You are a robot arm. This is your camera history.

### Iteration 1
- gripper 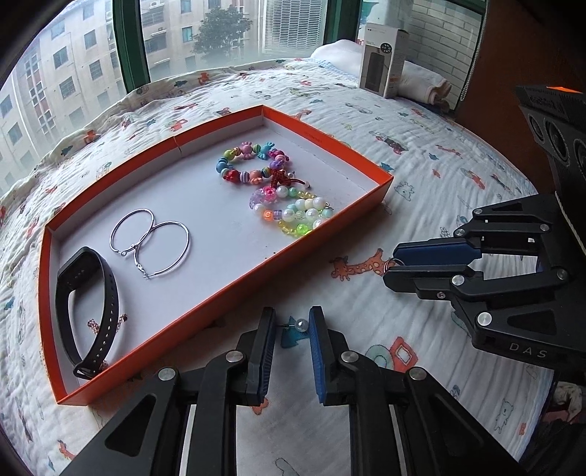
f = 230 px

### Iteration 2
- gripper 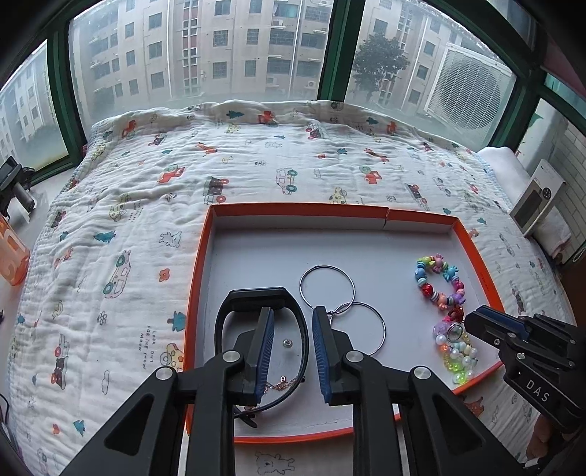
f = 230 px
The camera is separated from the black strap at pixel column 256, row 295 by 0.16m.
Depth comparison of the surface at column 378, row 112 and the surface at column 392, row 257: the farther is the surface at column 378, row 112.
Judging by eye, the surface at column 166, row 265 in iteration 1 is 0.15m from the camera.
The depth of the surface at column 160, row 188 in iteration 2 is 0.25m.
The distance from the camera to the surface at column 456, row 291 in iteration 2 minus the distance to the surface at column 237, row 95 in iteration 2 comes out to -0.17m.
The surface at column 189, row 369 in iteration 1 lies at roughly 0.11m from the camera.
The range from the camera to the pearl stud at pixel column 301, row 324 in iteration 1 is 0.13m.
